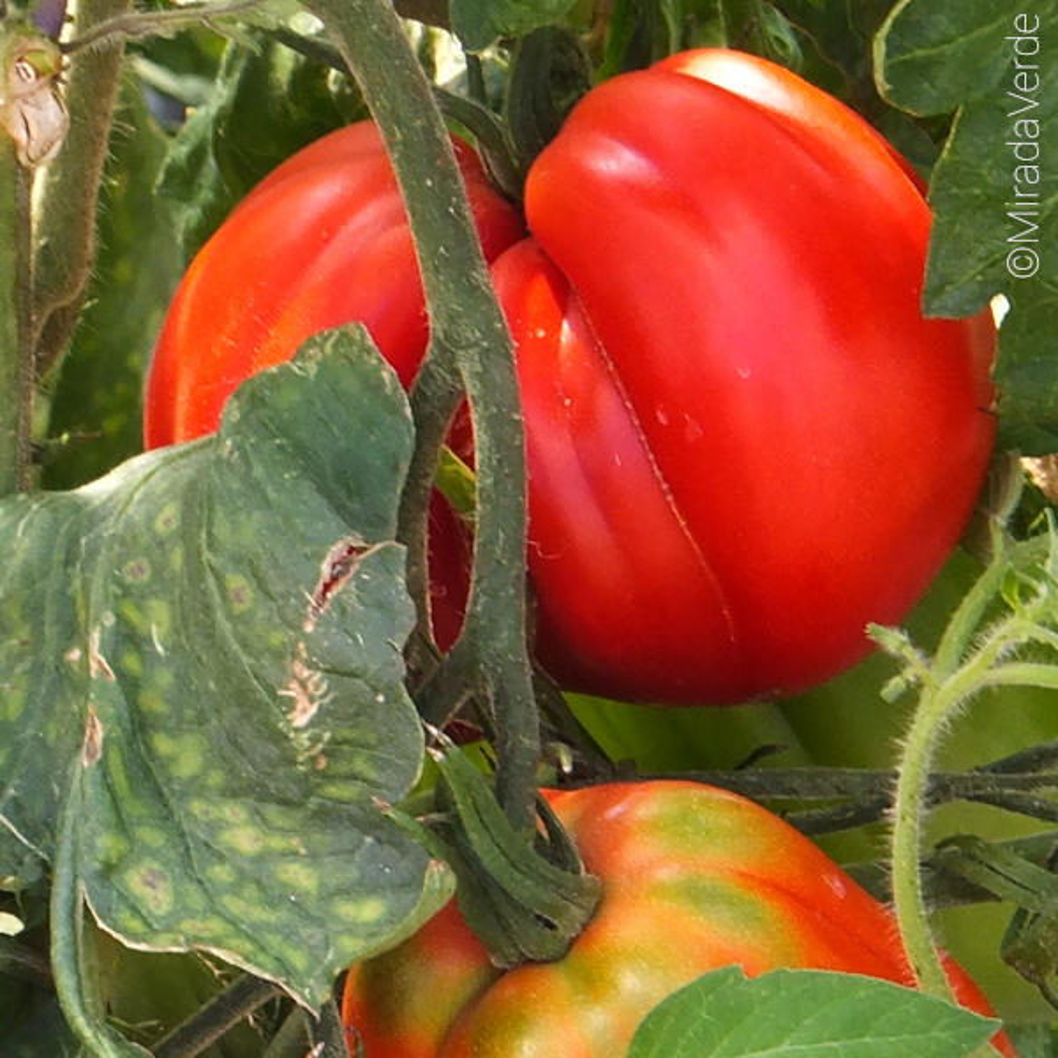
Grasp planning: width of the large ripe tomato at 662,369? Looks like 10.8 centimeters.
